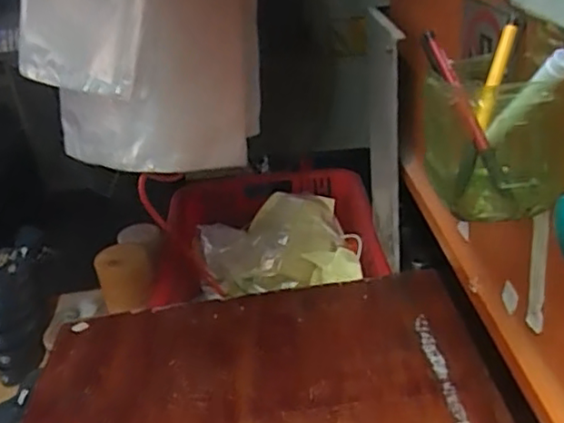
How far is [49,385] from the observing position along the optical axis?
0.74m

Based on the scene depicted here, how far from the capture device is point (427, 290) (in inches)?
30.49

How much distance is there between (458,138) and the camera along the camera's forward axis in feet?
1.32

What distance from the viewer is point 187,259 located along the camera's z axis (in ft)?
3.56

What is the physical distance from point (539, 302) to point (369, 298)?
0.35 meters

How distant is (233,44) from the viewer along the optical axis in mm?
805

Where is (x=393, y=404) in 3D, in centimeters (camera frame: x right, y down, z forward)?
(11.0, 19.0, 62.9)

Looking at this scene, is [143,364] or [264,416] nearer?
[264,416]

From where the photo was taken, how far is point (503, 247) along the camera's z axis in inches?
21.44

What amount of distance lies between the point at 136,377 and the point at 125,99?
30.5 centimetres

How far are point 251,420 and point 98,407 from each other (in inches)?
6.63

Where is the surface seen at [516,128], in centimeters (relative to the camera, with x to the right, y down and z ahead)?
(14.1, -5.0, 38.1)

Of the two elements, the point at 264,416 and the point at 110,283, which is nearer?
the point at 264,416

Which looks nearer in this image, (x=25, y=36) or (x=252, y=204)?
(x=25, y=36)

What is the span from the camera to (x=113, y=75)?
60.6 centimetres

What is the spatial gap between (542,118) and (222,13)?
1.774ft

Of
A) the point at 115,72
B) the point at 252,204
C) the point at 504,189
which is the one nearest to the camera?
the point at 504,189

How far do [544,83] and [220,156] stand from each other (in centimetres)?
36.4

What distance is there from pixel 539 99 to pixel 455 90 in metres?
0.05

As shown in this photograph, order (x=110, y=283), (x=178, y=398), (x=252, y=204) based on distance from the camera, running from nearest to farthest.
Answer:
1. (x=178, y=398)
2. (x=110, y=283)
3. (x=252, y=204)

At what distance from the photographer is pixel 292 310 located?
783mm

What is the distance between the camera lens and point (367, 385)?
0.65 m

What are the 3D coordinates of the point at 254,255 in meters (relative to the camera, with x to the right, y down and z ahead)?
(-0.044, 0.072, 1.063)
